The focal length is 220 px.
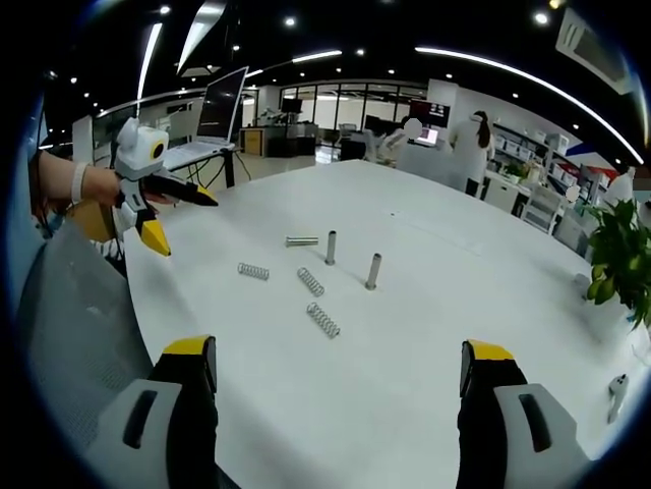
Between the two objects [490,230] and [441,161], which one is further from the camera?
[441,161]

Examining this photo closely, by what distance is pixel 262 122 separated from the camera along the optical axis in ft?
15.54

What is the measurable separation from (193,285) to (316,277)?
19.5cm

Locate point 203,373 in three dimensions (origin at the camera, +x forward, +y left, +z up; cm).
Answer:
(6.4, 5.1, -4.9)

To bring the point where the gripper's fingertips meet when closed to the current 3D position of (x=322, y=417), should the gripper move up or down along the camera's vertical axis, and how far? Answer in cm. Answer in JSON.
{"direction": "down", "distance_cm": 9.7}

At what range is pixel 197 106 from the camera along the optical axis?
13.828ft

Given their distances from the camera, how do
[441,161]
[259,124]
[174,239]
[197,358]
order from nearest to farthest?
[197,358] < [174,239] < [441,161] < [259,124]

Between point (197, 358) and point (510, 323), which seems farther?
point (510, 323)

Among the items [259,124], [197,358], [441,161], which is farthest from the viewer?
[259,124]

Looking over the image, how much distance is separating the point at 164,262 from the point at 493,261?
2.308 feet

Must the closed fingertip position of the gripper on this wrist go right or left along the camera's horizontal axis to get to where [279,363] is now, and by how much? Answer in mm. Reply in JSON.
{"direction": "left", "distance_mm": 63}

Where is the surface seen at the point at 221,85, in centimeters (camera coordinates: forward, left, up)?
(48.7, 37.4, 54.4)

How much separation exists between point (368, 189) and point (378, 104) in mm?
5746

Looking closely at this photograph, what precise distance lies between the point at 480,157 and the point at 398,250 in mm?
2235

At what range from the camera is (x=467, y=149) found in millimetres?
1831

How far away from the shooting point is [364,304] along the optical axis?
0.951 ft

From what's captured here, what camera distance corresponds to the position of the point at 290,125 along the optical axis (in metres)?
4.58

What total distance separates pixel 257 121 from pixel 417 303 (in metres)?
6.13

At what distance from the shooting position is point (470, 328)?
256 mm

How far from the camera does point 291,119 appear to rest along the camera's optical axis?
4.67 m

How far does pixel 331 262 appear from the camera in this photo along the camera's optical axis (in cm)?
35.4

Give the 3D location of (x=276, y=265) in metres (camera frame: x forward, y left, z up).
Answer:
(0.342, 0.094, -0.026)

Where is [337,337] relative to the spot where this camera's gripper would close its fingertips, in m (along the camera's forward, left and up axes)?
(0.115, 0.000, -0.043)

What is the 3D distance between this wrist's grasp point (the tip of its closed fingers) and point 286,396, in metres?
0.11

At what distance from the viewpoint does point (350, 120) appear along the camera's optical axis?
5.25 meters

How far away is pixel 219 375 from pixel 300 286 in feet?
0.56

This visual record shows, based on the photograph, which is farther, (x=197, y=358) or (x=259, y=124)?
(x=259, y=124)
